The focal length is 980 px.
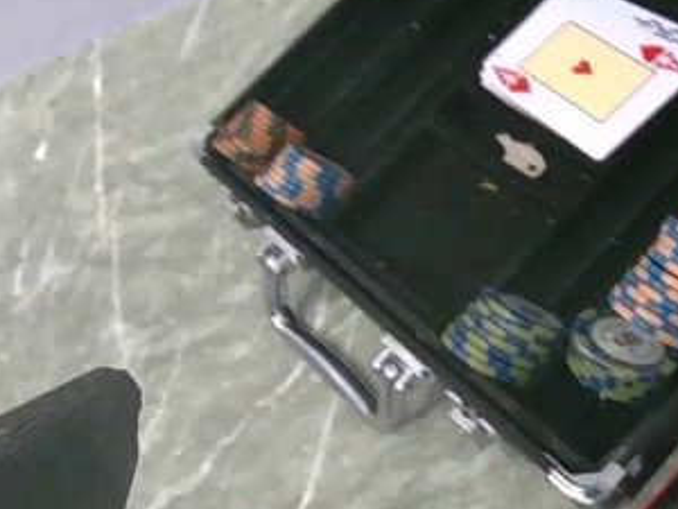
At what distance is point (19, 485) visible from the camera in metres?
0.115

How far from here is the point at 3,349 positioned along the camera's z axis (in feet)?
1.883

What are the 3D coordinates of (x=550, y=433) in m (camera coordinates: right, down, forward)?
(0.075, 0.063, 0.340)

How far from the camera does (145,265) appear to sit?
0.552 meters

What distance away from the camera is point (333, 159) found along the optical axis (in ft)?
1.637

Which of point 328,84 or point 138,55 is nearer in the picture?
point 328,84

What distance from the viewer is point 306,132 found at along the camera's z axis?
0.514 meters

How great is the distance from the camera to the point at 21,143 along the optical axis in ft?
2.217

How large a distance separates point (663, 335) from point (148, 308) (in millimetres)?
291

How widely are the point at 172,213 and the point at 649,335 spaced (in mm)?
308

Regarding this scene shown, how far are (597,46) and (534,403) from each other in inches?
6.95

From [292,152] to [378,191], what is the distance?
1.75 inches

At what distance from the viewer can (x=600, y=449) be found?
1.103 feet

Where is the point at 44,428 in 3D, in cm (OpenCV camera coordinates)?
(-3.5, 2.1, 12.2)

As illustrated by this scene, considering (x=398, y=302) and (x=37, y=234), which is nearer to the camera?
(x=398, y=302)

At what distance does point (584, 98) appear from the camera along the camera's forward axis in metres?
0.426

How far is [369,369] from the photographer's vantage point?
1.439ft

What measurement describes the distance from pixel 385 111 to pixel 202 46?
0.189 metres

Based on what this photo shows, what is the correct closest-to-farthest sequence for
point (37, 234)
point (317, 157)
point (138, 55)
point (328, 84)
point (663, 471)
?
point (663, 471), point (317, 157), point (328, 84), point (37, 234), point (138, 55)

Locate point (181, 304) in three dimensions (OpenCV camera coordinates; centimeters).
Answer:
(-8.0, 2.6, 52.2)

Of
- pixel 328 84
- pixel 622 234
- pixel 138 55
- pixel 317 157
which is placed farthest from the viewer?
pixel 138 55

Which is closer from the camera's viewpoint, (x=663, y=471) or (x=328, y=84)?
(x=663, y=471)

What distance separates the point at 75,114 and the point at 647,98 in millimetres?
398
